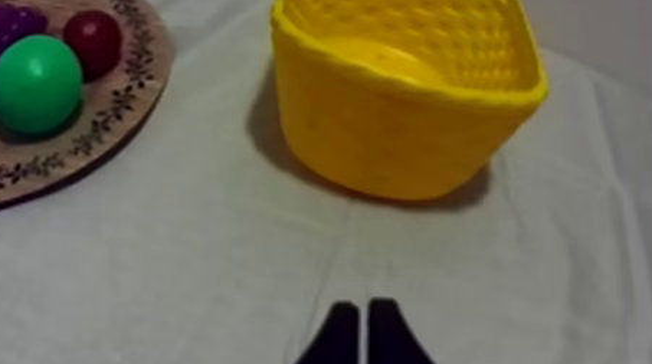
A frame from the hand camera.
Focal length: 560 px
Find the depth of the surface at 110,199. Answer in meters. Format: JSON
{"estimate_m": 0.324}
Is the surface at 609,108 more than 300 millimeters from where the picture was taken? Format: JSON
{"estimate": true}
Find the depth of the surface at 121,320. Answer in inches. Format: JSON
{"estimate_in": 10.7}
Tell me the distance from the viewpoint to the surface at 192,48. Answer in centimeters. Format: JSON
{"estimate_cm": 44.6}
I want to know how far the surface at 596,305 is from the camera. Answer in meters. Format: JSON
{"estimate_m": 0.348}
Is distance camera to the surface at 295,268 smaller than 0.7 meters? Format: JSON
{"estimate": true}
